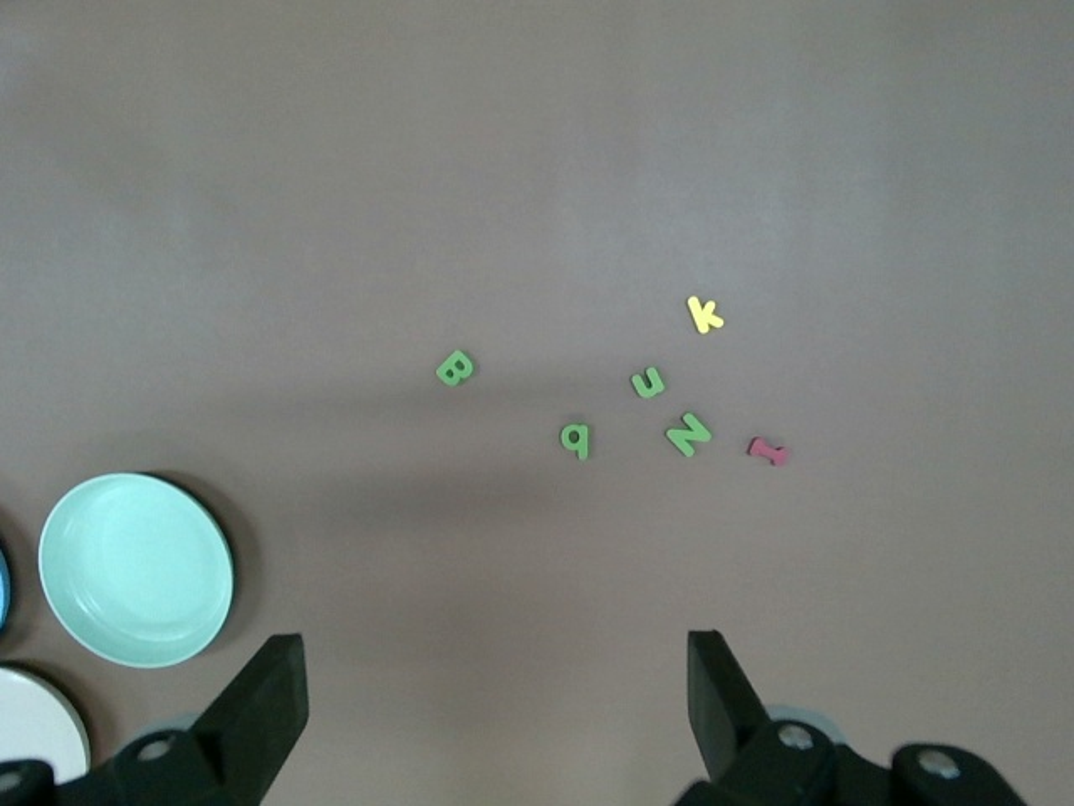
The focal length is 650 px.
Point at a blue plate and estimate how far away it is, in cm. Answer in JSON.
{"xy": [131, 554], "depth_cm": 64.9}
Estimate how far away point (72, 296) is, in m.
0.62
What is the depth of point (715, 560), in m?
0.60
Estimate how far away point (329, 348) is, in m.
0.61
